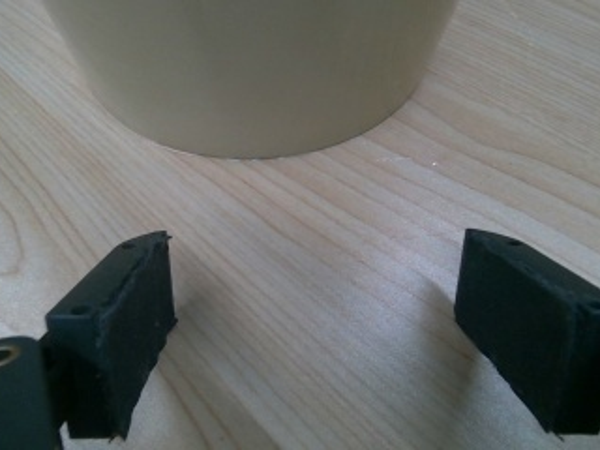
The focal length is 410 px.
Tell me the distance between pixel (x=319, y=156) and pixel (x=377, y=21).
A: 43 mm
B: 91 mm

A

Which object has the greater depth, pixel (x=377, y=21) or pixel (x=90, y=158)?
A: pixel (x=377, y=21)
B: pixel (x=90, y=158)

B

Pixel (x=467, y=312) or pixel (x=319, y=156), farther from camera?
A: pixel (x=467, y=312)
B: pixel (x=319, y=156)

B

Does the gap between the lens and pixel (x=473, y=261) exceed 40 mm?
A: No
B: Yes

B

Need depth of pixel (x=525, y=317) from the camera.
A: 72 mm
B: 138 mm

A

Depth of pixel (x=235, y=44) from the viewer?
A: 145 mm
B: 91 mm

B

